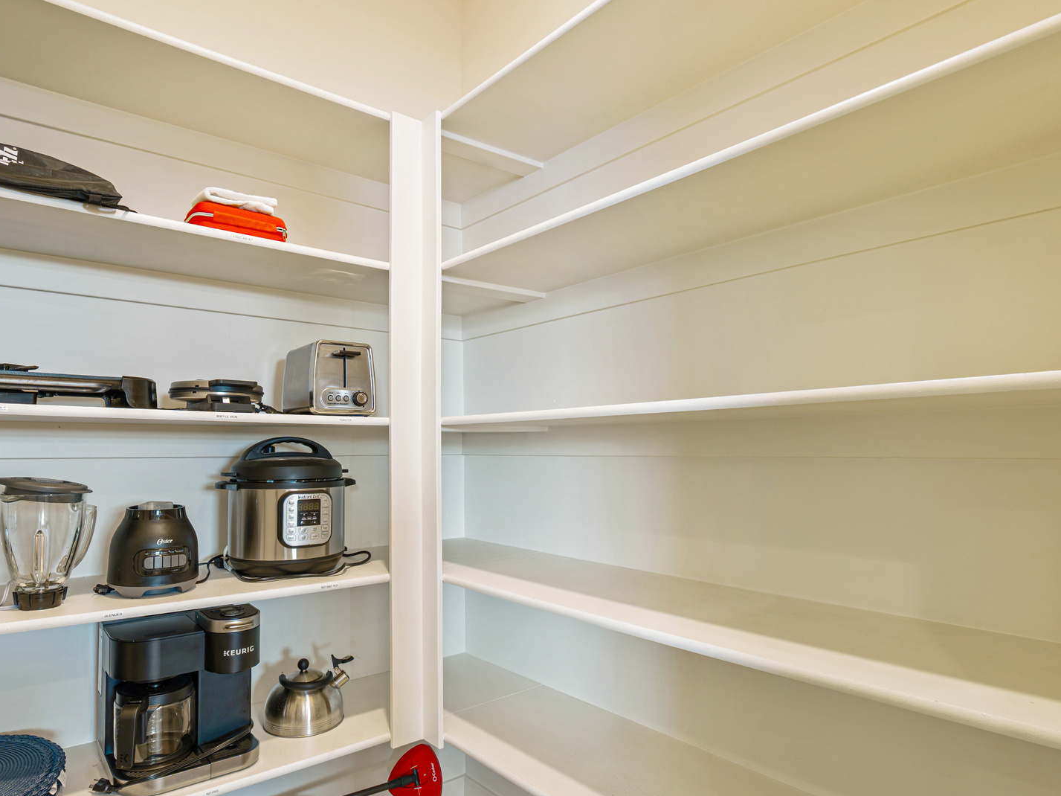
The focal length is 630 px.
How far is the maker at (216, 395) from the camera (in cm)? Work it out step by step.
Edge pixels: (168, 393), (261, 396)
Real size: about 21.2 cm
Size in the image = sqrt((261 - 168)^2 + (396 - 393)^2) = 93 px
Distance from the camera = focal length * real size / size in the image = 630 * 21.2 / 93 = 143.6 cm
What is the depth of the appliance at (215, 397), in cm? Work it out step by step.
Edge pixels: (168, 393), (262, 396)
Real size: about 21.3 cm
Size in the image = sqrt((262 - 168)^2 + (396 - 393)^2) = 94 px
Distance from the camera = focal length * real size / size in the image = 630 * 21.3 / 94 = 142.8 cm
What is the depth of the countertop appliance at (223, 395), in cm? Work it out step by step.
Edge pixels: (168, 392), (262, 395)
Real size: about 21.3 cm
Size in the image = sqrt((262 - 168)^2 + (395 - 392)^2) = 94 px
Distance from the camera = focal length * real size / size in the image = 630 * 21.3 / 94 = 142.8 cm
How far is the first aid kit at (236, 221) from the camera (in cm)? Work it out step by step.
Edge pixels: (186, 214), (287, 234)
Real size: about 22.6 cm
Size in the image = sqrt((287 - 186)^2 + (234 - 214)^2) = 103 px
Distance from the camera = focal length * real size / size in the image = 630 * 22.6 / 103 = 138.2 cm
